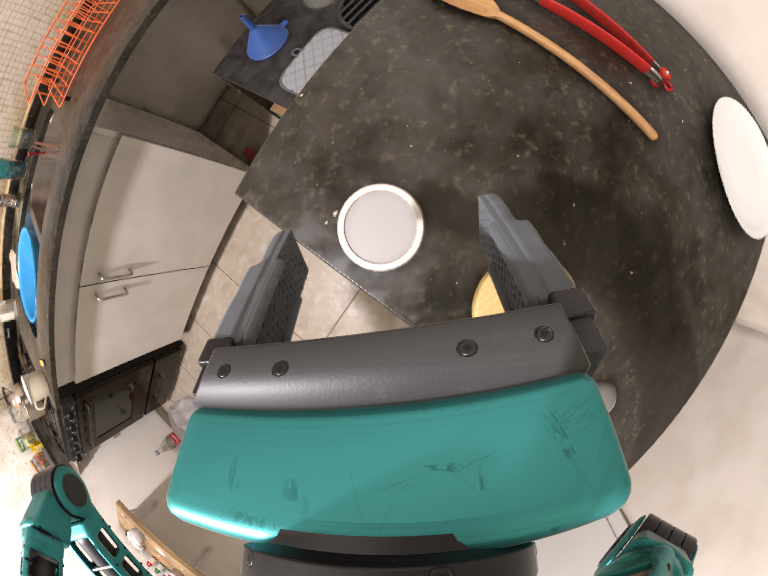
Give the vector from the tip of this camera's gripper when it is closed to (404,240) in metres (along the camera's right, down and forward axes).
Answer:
(0.017, -0.015, 0.115)

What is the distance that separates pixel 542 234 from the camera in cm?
24.6

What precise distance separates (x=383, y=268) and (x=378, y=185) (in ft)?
0.249

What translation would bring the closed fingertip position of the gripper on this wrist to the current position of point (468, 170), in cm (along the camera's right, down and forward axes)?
(7.5, -7.9, 9.8)

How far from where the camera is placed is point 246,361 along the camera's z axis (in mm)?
70

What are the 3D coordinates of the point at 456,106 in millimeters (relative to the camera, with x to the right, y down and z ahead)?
(68, -171, 241)

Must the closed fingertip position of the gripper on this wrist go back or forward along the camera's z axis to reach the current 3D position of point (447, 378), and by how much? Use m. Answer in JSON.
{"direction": "back", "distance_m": 0.094}

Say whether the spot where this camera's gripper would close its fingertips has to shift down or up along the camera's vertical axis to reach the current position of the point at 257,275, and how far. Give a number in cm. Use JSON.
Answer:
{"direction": "down", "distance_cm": 2.2}

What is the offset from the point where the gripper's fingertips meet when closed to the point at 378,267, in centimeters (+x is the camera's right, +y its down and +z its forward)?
(-0.7, 0.9, 12.0)

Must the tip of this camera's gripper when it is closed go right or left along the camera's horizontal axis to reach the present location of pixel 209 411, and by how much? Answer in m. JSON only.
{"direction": "left", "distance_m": 0.044}

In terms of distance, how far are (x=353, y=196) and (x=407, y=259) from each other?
0.250 feet

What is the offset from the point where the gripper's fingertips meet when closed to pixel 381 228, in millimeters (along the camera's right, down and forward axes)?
(-4, -26, 116)

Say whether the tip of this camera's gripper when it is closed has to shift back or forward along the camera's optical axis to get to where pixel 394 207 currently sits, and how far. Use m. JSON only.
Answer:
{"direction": "forward", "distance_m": 0.112}

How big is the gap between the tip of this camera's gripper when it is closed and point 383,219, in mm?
120

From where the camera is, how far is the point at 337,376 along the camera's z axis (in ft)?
0.204

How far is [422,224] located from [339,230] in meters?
0.076

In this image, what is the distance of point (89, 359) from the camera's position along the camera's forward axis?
0.720 m

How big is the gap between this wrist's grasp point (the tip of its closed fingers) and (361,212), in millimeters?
126

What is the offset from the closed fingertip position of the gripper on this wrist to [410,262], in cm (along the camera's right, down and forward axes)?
(2.2, 0.4, 11.9)

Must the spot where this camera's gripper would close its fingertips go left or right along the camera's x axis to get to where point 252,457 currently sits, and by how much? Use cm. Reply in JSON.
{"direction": "left", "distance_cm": 2.8}
